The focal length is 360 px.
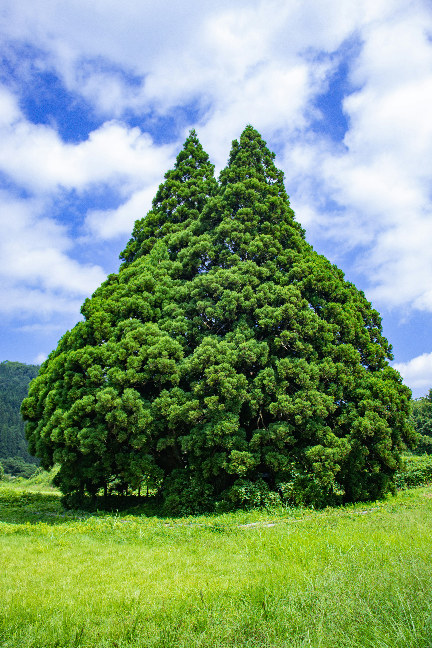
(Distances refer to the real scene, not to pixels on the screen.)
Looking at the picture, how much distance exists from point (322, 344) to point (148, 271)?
6035 mm

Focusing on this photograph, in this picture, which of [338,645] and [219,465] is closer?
[338,645]

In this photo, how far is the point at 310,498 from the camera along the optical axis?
29.9ft

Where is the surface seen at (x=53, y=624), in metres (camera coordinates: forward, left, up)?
(2.58, 1.16, -2.14)

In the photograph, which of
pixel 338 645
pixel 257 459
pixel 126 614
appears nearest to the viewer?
pixel 338 645

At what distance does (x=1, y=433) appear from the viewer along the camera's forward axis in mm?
69500

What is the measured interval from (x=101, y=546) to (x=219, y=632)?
411 centimetres

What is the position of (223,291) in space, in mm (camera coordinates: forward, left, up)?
(10891, -235, 982)

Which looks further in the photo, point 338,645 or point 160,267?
point 160,267

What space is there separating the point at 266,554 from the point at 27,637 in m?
2.97

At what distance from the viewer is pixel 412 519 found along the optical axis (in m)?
6.02

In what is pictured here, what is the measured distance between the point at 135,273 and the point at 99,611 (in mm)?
10497

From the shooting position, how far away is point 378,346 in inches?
453

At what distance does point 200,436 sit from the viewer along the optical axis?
30.7 ft

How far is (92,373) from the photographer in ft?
32.6

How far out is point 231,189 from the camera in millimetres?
12453

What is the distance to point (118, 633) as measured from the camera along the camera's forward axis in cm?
249

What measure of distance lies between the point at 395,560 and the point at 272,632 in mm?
1651

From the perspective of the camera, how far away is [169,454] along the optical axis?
11.0m

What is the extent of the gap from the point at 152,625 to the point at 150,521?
6.06 m

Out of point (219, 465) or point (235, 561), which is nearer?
point (235, 561)

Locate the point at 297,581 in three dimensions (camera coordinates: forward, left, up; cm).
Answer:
(321, -72, -229)

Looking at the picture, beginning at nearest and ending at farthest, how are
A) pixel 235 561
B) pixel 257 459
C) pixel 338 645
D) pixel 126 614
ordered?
pixel 338 645
pixel 126 614
pixel 235 561
pixel 257 459
